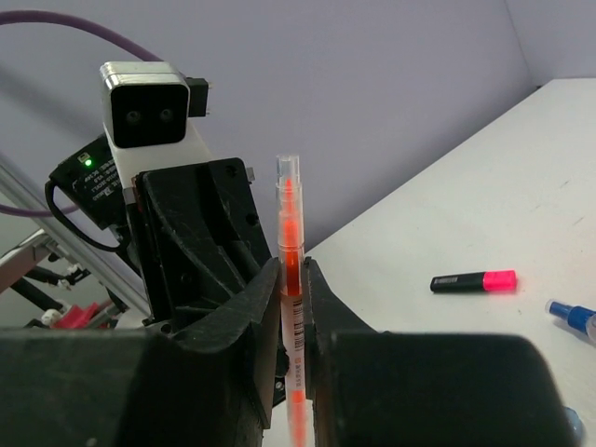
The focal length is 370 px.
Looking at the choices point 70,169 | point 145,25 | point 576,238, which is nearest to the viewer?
point 70,169

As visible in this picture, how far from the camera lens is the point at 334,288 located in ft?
2.11

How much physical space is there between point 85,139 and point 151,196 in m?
0.60

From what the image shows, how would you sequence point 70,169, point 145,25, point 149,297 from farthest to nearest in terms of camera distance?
1. point 145,25
2. point 70,169
3. point 149,297

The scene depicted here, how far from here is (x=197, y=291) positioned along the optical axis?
0.20m

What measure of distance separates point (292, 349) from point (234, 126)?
642 millimetres

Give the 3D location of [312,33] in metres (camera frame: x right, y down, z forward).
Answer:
(0.012, -0.365, 0.705)

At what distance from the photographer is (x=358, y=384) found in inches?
1.22

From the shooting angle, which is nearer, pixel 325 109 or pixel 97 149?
pixel 97 149

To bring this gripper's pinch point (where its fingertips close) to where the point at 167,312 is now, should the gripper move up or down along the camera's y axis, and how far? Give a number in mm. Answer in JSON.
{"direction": "down", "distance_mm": 35}

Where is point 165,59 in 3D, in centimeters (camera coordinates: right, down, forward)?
(-26.0, -29.9, 66.9)

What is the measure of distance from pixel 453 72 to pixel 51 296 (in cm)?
152.0

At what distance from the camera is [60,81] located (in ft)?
2.07

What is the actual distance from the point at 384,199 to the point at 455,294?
35.7 centimetres

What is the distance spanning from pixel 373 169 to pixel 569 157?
1.214ft

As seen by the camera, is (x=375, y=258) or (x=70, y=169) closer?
(x=70, y=169)

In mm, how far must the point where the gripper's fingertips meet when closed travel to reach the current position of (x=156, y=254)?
93

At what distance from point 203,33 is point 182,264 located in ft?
1.98

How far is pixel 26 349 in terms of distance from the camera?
0.03m

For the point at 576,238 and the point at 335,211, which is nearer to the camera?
the point at 576,238

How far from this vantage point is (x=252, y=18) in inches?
26.50

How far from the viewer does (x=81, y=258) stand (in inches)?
28.44

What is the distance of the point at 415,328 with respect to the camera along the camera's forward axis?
1.533 feet

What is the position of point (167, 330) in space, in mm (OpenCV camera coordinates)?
(-78, 61, 203)

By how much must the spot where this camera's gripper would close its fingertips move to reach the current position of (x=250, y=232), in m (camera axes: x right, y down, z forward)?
(-0.024, -0.013, 0.052)

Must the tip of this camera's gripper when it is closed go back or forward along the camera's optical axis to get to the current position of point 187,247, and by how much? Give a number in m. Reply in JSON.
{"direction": "forward", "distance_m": 0.032}

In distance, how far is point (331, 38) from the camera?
2.350 ft
